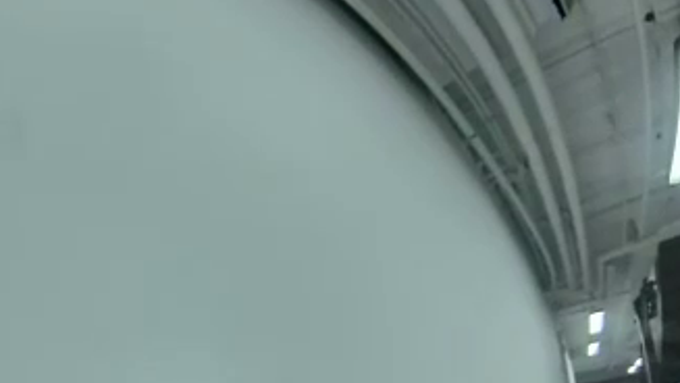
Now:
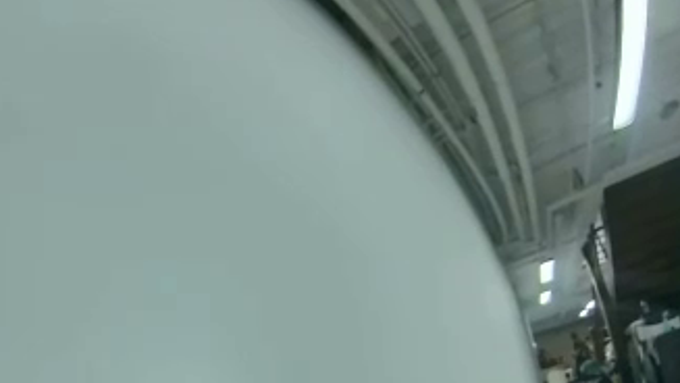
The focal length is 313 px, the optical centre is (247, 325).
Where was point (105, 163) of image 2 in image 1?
[161, 257]
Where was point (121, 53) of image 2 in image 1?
[178, 157]
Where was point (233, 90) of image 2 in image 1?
[265, 176]
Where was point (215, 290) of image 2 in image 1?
[222, 342]
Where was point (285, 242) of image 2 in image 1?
[283, 307]
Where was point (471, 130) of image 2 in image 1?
[523, 175]
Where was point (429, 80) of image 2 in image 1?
[482, 123]
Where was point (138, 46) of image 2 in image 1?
[191, 147]
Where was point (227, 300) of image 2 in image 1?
[229, 349]
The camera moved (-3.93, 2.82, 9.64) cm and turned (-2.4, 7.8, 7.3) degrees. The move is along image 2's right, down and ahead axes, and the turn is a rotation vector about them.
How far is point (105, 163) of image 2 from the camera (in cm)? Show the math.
In image 1: (161, 257)
Lens distortion: too large to triangulate
Depth: about 14.4 cm
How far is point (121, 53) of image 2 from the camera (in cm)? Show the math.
In image 1: (178, 157)
Lens distortion: too large to triangulate
Depth: about 17.8 cm
